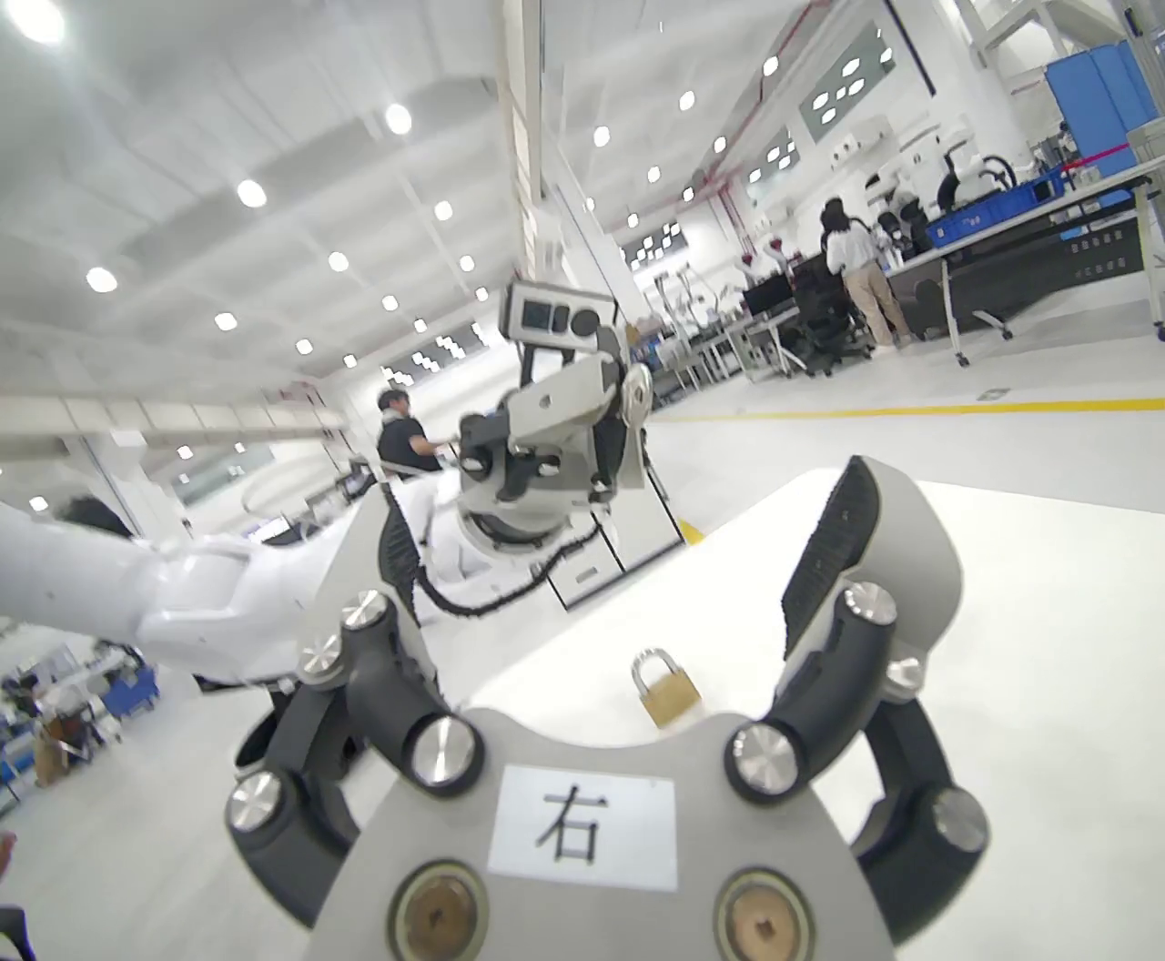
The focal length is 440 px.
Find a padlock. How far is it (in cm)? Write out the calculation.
Position in the image: (673, 695)
Edges: (641, 697), (682, 670)
Size in pixels = sqrt((682 - 641)^2 + (697 - 670)^2) = 49 px
Physical size ≈ 4.3 cm
Depth = focal length * physical size / size in pixels = 440 * 4.3 / 49 = 38.6 cm
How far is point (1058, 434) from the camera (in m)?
1.57
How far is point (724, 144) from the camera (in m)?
6.31
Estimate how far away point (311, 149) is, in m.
3.48
